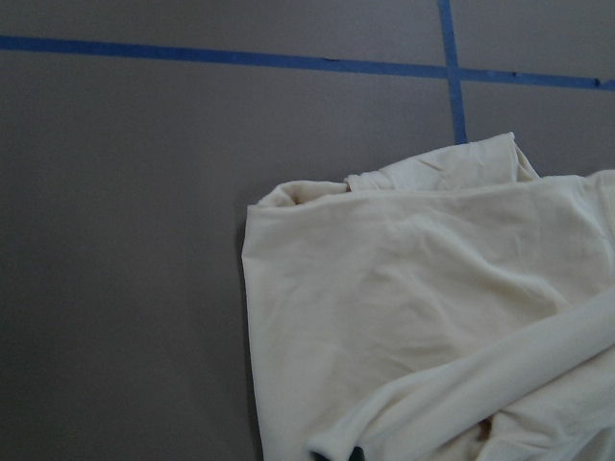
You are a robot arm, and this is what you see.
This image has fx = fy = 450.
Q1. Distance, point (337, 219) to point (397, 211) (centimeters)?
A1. Approx. 4.3 cm.

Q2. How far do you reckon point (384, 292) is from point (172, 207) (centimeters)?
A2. Approx. 14.8 cm.

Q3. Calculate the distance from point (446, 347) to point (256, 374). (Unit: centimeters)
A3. Approx. 12.2 cm.

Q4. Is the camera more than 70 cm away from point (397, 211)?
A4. No.

